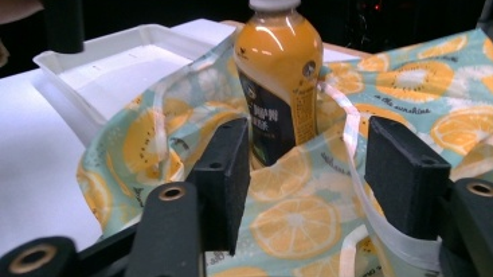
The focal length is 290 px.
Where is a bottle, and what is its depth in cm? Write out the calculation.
Location: (277, 47)
Endpoints: (238, 72), (321, 57)
Size in pixels = √((321 − 238)² + (72 − 57)²) = 84 px
Actual size ≈ 5.5 cm
Depth = focal length × actual size ÷ size in pixels = 290 × 5.5 ÷ 84 = 19.0 cm
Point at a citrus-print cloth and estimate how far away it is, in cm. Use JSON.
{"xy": [434, 85], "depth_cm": 19.7}
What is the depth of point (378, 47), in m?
2.08
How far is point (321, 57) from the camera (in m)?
0.19
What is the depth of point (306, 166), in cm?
21.0
